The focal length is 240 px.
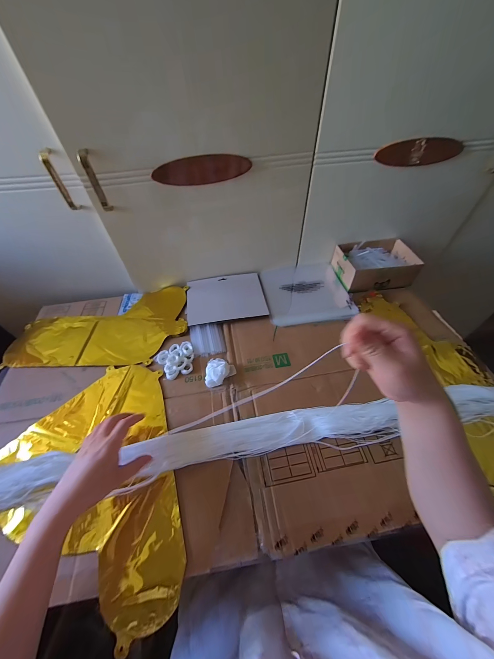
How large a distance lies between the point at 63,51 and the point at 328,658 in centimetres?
100.0

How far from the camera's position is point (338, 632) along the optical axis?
10.66 inches

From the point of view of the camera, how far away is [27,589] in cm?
23.8

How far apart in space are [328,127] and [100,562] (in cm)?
128.8

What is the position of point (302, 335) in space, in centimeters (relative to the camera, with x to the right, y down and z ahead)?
(12.8, 1.4, 55.3)

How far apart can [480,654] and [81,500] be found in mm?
407

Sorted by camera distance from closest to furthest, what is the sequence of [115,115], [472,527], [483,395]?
[472,527], [483,395], [115,115]

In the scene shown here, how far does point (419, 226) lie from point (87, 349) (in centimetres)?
109.9

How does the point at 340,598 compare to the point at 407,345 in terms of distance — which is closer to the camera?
the point at 407,345

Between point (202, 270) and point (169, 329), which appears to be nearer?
point (169, 329)

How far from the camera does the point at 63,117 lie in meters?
0.496

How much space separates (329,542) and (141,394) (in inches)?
15.24

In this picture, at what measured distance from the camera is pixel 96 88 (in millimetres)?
518

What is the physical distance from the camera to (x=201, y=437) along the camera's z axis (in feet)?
1.324

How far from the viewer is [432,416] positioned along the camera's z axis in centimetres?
23.8

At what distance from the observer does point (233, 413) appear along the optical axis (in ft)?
1.454

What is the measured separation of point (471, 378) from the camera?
0.499 metres

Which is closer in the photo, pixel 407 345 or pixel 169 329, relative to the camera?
pixel 407 345

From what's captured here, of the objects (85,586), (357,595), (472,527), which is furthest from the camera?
(357,595)

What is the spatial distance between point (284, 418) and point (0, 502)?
1.478ft

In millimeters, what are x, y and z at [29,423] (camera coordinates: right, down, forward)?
(-405, 176, 446)

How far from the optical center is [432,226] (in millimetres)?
809

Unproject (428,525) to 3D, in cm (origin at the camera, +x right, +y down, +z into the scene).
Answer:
(22.5, 24.4, 29.7)
